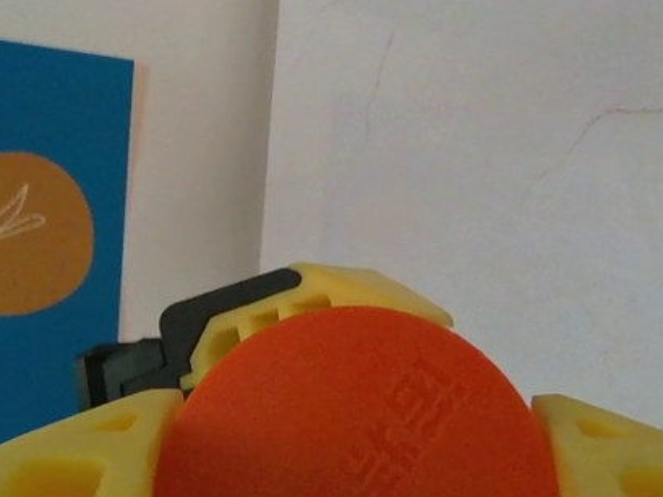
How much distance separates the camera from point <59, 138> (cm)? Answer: It's roughly 63.9 centimetres from the lens.
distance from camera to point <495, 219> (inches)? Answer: I'd say 16.1 inches.
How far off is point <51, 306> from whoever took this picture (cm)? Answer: I'd say 65.7 centimetres.
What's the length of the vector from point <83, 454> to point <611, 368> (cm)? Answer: I'd say 32.2 centimetres.
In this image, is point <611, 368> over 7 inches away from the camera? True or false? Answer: True
